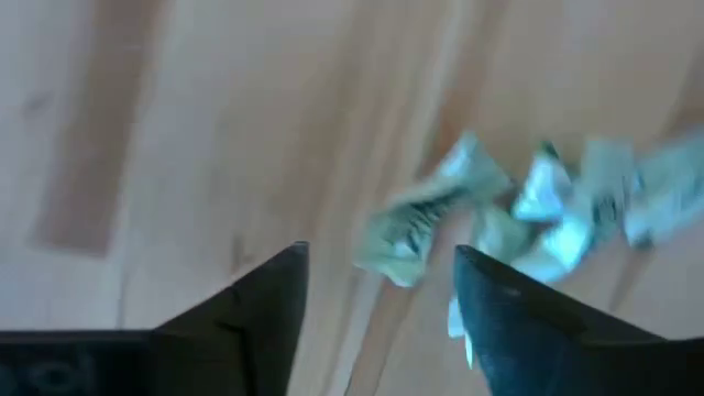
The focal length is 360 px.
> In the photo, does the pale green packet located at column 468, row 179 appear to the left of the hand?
no
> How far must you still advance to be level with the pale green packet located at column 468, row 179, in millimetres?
20 mm
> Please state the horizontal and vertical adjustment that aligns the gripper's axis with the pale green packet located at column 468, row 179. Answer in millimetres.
28 mm right; 21 mm up
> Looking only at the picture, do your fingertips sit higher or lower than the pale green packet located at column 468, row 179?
lower
